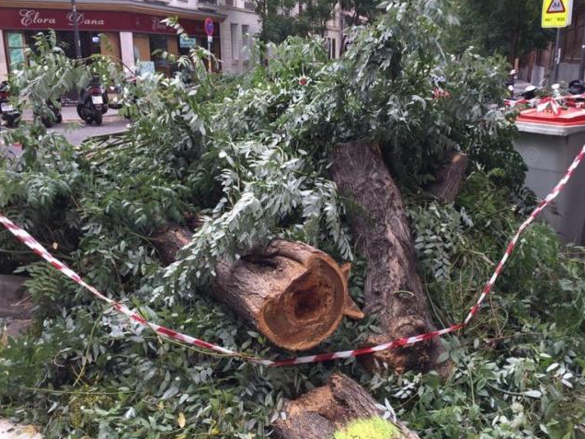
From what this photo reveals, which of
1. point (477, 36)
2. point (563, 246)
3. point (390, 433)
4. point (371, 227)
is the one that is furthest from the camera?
point (477, 36)

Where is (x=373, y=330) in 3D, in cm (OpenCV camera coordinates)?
(45, 62, 362)

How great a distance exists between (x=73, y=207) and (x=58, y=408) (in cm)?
168

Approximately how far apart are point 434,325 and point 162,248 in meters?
1.82

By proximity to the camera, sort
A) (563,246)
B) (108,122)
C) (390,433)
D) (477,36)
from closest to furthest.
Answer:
1. (390,433)
2. (563,246)
3. (108,122)
4. (477,36)

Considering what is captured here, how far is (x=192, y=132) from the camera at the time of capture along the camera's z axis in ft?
15.5

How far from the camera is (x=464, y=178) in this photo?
515 centimetres

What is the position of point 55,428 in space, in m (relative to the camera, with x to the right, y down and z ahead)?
(-1.22, 1.07, 3.38)

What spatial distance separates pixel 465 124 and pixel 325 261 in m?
2.28

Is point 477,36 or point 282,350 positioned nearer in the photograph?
point 282,350

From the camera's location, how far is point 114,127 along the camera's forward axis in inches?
731

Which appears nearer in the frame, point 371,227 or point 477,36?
point 371,227

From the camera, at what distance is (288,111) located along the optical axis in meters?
4.62

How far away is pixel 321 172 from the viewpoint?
4.50 m

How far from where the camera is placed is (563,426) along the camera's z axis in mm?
3163

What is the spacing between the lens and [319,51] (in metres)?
5.20

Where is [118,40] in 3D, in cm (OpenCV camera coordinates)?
(-745, -762, 2876)

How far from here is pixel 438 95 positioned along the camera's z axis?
4869 millimetres

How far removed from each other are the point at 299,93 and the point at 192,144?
897mm

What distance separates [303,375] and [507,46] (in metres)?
22.5

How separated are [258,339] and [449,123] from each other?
7.71ft

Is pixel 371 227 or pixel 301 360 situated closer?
pixel 301 360

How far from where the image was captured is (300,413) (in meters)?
3.12
